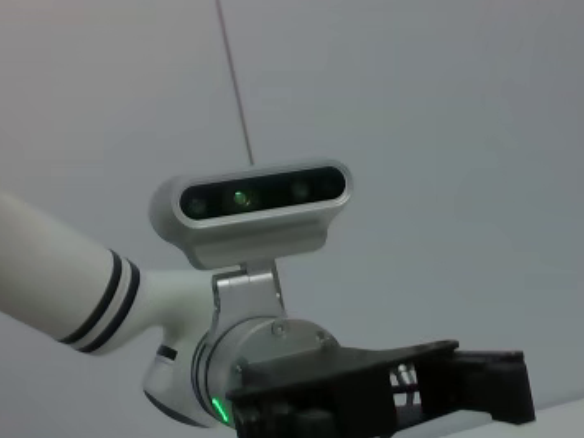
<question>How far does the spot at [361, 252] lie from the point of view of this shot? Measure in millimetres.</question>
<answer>~910 mm</answer>
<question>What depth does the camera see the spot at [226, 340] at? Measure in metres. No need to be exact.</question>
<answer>~0.54 m</answer>
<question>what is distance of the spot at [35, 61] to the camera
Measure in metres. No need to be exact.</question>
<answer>~0.86 m</answer>
